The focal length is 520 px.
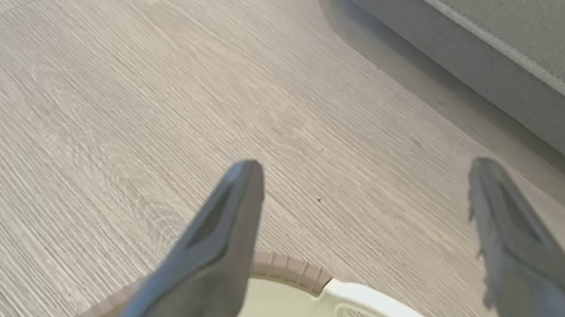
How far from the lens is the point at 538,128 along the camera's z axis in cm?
45.4

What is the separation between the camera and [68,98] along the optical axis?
0.488 metres

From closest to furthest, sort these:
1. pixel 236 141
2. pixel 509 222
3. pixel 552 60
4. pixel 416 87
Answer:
pixel 509 222
pixel 552 60
pixel 236 141
pixel 416 87

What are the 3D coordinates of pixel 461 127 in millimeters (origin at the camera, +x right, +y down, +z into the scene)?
(184, -31, 517)

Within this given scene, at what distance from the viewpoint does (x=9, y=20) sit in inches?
21.06

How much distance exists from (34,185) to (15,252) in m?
0.056

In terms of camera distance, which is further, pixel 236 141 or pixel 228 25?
pixel 228 25

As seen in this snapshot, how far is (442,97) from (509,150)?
0.091 m

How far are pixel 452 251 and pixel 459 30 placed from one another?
196 millimetres

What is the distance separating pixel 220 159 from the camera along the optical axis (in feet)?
1.528

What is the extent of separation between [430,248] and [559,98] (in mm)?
169

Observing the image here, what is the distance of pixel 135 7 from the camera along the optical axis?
566mm

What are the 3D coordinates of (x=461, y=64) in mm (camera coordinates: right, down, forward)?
(170, -91, 475)

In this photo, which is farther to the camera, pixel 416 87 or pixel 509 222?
pixel 416 87

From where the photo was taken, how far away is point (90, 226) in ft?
1.383

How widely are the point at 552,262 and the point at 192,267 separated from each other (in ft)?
0.182

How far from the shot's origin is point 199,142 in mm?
475

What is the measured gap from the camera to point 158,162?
459mm

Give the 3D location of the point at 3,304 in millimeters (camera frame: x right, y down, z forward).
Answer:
(-180, 95, 384)

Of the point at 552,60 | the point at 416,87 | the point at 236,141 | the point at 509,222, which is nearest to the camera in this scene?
the point at 509,222

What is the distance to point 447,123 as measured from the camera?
51.8cm

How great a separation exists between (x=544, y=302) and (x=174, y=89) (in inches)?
18.32
